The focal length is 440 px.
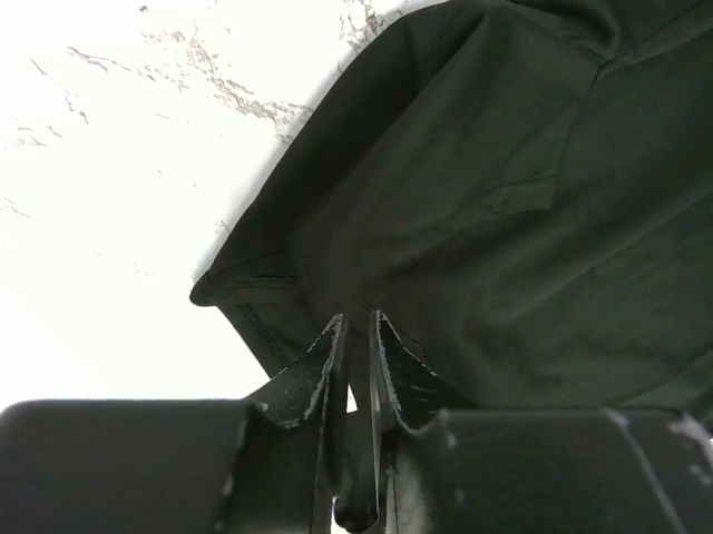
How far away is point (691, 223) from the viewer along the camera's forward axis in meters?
0.260

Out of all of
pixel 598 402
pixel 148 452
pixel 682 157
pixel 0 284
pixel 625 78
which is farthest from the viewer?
pixel 598 402

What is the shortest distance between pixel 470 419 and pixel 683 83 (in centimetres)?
27.3

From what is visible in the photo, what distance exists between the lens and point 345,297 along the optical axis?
0.228 meters

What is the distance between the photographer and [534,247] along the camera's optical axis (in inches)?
9.43

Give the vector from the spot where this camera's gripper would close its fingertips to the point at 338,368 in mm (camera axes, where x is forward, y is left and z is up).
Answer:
(-42, 4, -6)

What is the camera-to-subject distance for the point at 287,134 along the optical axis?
0.195m

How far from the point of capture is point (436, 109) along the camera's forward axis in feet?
0.643

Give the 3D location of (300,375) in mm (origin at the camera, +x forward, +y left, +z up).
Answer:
(93, 13, -23)

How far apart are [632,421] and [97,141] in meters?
0.207

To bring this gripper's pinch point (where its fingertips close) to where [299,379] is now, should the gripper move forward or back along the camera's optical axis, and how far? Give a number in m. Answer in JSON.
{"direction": "back", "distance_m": 0.059}

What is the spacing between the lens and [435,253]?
23.1cm

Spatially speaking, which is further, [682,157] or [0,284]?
[682,157]

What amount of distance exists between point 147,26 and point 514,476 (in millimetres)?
199

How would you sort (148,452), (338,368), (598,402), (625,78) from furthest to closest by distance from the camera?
1. (598,402)
2. (625,78)
3. (338,368)
4. (148,452)

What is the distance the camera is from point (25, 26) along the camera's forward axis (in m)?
0.160

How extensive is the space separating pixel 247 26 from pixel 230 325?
140mm

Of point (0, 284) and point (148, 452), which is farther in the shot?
point (0, 284)

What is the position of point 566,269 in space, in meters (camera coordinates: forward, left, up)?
(0.249, -0.117, -0.001)

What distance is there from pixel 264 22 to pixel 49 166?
0.107 metres

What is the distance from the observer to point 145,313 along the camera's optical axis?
0.213 metres

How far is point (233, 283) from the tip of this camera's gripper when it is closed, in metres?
0.088

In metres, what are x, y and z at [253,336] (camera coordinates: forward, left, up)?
(0.228, 0.057, -0.035)

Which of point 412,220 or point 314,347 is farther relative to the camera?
point 412,220

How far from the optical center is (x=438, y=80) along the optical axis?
19.1 cm

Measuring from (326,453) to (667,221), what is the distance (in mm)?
262

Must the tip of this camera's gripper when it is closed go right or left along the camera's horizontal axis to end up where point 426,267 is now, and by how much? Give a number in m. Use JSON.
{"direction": "right", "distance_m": 0.035}
